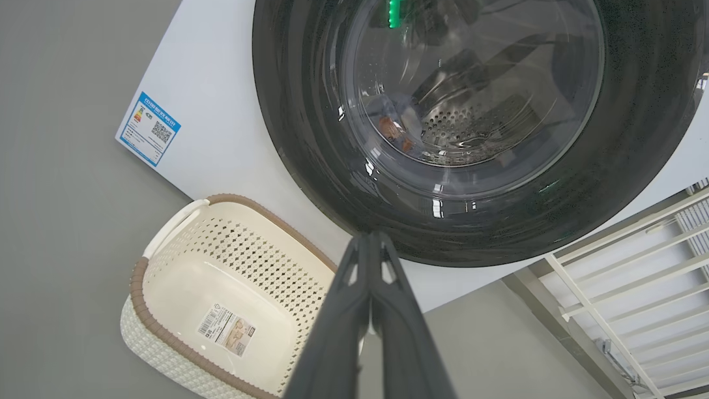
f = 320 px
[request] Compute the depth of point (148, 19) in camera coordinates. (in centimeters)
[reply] 69.6 centimeters
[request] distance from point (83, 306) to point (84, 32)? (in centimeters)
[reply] 51.5 centimeters
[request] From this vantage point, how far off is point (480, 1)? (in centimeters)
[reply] 31.9 centimeters
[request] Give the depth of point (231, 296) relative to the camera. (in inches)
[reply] 20.8 inches
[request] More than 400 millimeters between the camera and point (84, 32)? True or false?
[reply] True
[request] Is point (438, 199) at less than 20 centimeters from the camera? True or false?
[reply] False
